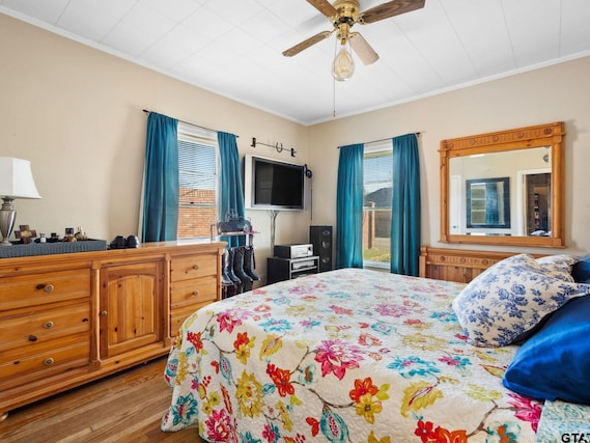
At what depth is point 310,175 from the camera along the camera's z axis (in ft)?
15.5

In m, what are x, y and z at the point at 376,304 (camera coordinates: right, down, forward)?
(0.47, 0.48, 1.76)

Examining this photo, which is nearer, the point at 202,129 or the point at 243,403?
the point at 243,403

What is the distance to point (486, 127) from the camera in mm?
3350

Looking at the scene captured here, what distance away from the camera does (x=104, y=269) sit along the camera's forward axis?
84.8 inches

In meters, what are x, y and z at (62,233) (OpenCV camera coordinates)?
(-1.91, 0.10, 2.38)

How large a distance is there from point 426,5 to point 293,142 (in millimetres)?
2663

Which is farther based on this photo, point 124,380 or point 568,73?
point 568,73

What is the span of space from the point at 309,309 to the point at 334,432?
0.65 m

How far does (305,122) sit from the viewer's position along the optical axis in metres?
4.80

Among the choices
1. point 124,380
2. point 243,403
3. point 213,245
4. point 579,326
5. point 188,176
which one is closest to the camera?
point 579,326

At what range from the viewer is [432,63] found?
301 cm

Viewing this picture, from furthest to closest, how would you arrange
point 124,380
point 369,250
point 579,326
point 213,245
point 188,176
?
point 369,250
point 188,176
point 213,245
point 124,380
point 579,326

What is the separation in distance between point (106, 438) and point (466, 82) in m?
4.40

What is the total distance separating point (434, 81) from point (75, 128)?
141 inches

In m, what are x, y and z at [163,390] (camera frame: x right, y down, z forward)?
(-0.94, 1.20, 2.09)

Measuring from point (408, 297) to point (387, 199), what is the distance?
237 cm

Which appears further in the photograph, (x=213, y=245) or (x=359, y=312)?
(x=213, y=245)

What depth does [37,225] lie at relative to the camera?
224 centimetres

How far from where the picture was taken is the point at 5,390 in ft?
5.69

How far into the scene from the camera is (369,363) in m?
1.05

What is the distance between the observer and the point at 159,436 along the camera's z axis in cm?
165

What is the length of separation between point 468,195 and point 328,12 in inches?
100
